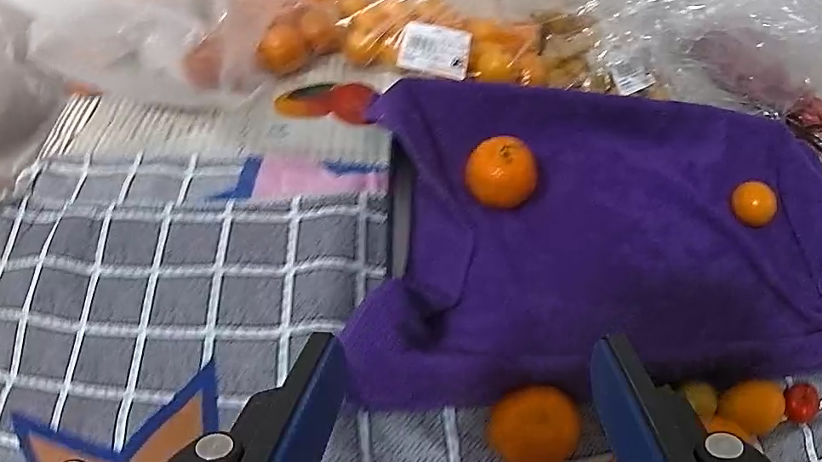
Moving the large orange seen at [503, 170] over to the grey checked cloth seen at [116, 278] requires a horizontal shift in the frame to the left.
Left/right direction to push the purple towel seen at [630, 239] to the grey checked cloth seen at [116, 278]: left.
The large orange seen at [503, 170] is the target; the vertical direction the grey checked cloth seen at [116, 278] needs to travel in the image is up.
